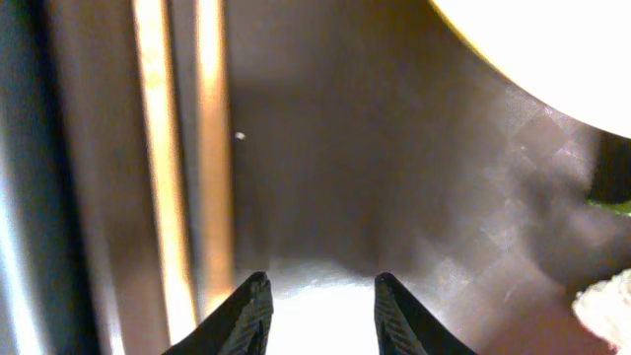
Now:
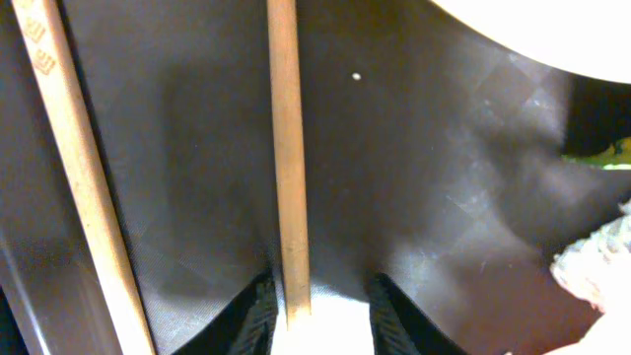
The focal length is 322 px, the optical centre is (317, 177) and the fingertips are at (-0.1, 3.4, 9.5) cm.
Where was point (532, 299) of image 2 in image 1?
[553, 332]
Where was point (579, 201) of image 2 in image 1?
[602, 245]
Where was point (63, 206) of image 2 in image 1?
[144, 196]
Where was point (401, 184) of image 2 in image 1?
[440, 213]
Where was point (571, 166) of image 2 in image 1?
[596, 211]
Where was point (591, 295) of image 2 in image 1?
[610, 334]
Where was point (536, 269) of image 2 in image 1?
[559, 304]
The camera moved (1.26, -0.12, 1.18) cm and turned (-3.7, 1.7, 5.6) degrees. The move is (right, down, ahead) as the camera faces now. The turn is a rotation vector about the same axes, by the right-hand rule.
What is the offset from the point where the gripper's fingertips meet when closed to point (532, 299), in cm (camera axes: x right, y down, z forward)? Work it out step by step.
In image 1: (553, 332)
Lens distortion: small
With the camera's turn undone = (553, 332) rotated by (3.7, -1.7, -5.6) degrees = (545, 282)
Shift in y = 282 - 299 = -17 px
Pixels from centre = 282 - 177 = 105 px
Depth = (focal length * move down - pixels from centre * move ahead) / shift = (322 * (-0.12) - 105 * 1.18) / (-17) = (-38.64 - 123.9) / (-17) = -162.54 / (-17) = 9.6 cm
Right of the camera = (x - centre x) * depth / focal length = (532 - 317) * 9.6 / 322 = 6.4 cm
Down from the camera = (y - centre y) * depth / focal length = (299 - 177) * 9.6 / 322 = 3.6 cm
Offset = (right, down, depth) - fingertips = (6.4, 3.6, 9.6) - (-0.1, 3.4, 9.5) = (6.5, 0.2, 0.1) cm
Would the fingertips close on that exact spot? no
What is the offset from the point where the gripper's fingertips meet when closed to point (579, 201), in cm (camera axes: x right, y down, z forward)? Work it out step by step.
In image 1: (602, 245)
Lens distortion: small
With the camera's turn undone = (602, 245) rotated by (3.7, -1.7, -5.6) degrees = (587, 196)
Shift in x = 587 - 579 = 8 px, too small to triangulate
Depth by eye: about 9.4 cm
Right of the camera = (x - centre x) * depth / focal length = (579 - 317) * 9.4 / 322 = 7.6 cm
Down from the camera = (y - centre y) * depth / focal length = (201 - 177) * 9.4 / 322 = 0.7 cm
Offset = (right, down, depth) - fingertips = (7.6, 0.7, 9.4) - (-0.1, 3.4, 9.5) = (7.7, -2.7, -0.1) cm
Would the fingertips close on that exact spot? no
